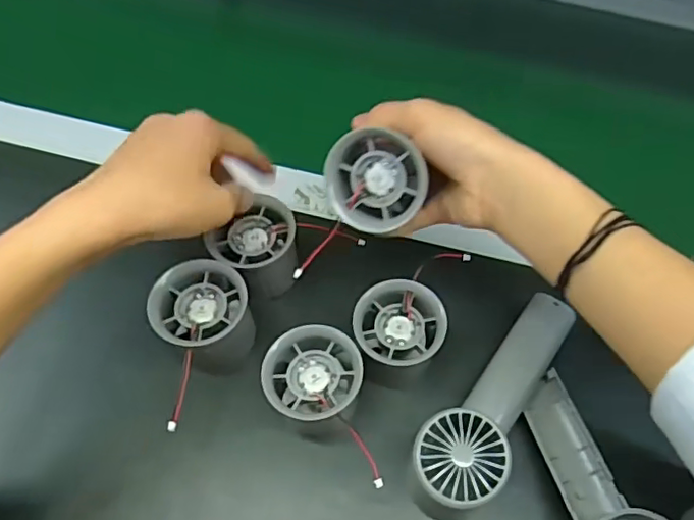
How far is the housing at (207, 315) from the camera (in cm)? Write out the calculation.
Edge pixels: (211, 259), (211, 372)
Actual size ≈ 7.2 cm
Size in the image = 372 - 259 = 113 px
Focal length ≈ 590 px
Depth = focal length × actual size / size in the image = 590 × 7.2 / 113 = 37.6 cm
